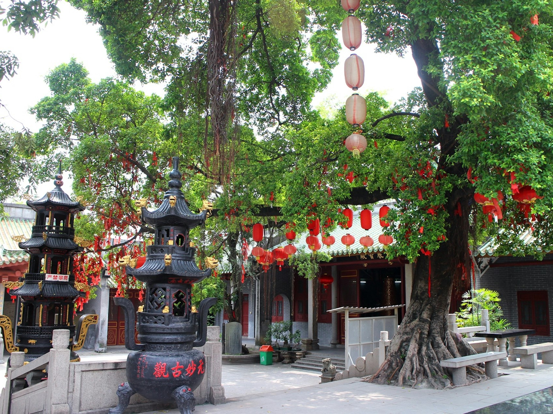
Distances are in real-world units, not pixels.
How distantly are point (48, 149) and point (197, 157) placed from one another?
12.6 feet

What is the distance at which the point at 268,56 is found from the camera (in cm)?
1033

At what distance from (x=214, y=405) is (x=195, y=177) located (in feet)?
18.3

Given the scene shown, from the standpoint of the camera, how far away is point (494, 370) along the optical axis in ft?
29.2

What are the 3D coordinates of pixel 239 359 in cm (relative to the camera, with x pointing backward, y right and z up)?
(-1645, -127, -523)

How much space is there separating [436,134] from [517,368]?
18.1ft

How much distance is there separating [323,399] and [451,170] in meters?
4.29

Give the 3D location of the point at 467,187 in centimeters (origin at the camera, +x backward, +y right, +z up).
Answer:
(-781, 313, 32)

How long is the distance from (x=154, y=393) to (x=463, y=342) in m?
5.89

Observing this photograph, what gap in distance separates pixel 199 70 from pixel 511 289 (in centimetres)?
1117

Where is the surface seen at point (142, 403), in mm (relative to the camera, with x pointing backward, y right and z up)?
(-6642, -1836, -2698)

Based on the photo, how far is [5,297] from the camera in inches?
699

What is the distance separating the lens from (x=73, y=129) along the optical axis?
37.7 feet

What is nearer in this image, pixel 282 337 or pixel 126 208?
pixel 126 208

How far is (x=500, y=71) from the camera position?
19.0 ft

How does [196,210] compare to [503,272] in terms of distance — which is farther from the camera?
[503,272]

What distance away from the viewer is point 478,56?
568 cm

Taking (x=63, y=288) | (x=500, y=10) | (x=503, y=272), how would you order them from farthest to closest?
1. (x=503, y=272)
2. (x=63, y=288)
3. (x=500, y=10)

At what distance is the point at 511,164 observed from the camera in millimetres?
5780

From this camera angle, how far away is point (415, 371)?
812cm

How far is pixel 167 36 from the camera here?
10.1 metres

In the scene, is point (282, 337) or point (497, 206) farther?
point (282, 337)

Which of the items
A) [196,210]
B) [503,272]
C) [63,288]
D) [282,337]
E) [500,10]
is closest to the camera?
[500,10]
